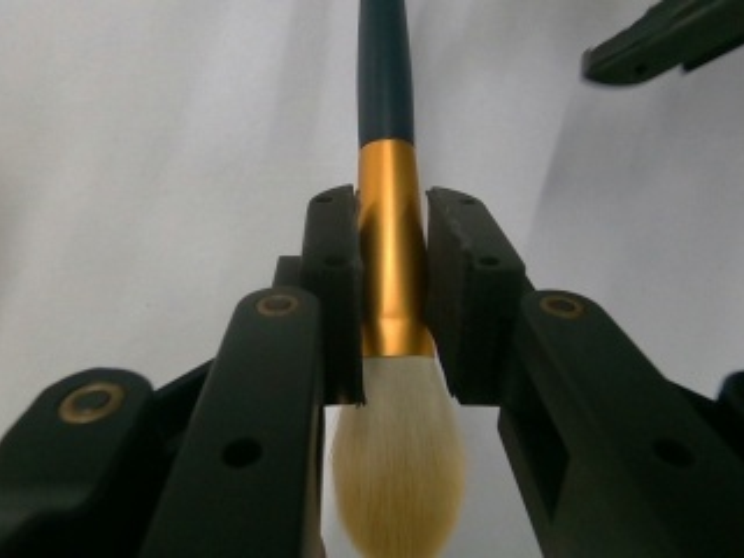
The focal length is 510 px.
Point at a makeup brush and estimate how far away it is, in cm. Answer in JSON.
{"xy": [398, 459], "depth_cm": 9.2}
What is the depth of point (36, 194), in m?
0.167
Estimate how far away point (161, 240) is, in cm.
16.7
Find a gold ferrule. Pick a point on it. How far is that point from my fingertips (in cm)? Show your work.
Where the fingertips would meet: at (385, 257), depth ≈ 10.8 cm
Gold ferrule: at (391, 238), depth ≈ 10.1 cm
Forward = object depth − fingertip depth = 10.1 − 10.8 = -0.7 cm
Right of the fingertips ≈ 0.1 cm
Down from the fingertips ≈ -0.4 cm
Straight-line distance = √(forward² + right² + down²) = √((-0.7)² + 0.1² + (-0.4)²) = 0.8 cm
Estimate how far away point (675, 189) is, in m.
0.172
